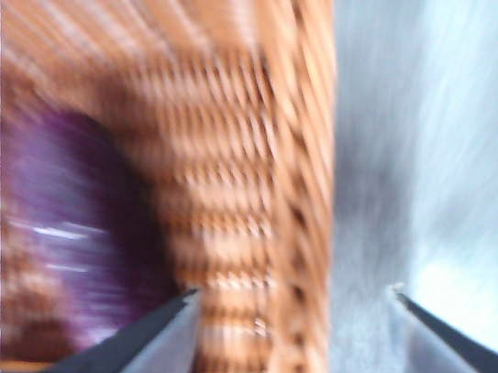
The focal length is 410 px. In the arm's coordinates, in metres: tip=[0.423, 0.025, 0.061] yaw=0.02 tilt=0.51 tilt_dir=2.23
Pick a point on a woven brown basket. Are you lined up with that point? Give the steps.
Woven brown basket: pixel (213, 92)
Spot straight below the gripper: (300, 298)
Gap right in the picture ≈ -0.048 m
Gap up in the picture ≈ 0.081 m
Picture right, in the arm's axes = (cos(yaw), sin(yaw)) = (cos(0.02), sin(0.02)) = (1.000, 0.020)
Picture up, in the arm's axes = (-sin(yaw), cos(yaw)) = (-0.020, 1.000)
Move = gap right × picture right + gap up × picture up = -0.048 × (1.000, 0.020) + 0.081 × (-0.020, 1.000) = (-0.050, 0.080) m
New position = tip + move = (0.423, 0.025) + (-0.050, 0.080) = (0.373, 0.105) m
Distance to move = √((-0.050)² + 0.080²) = 0.094 m
Lined up (within 0.02 m)? 0.094 ≥ 0.02, so no
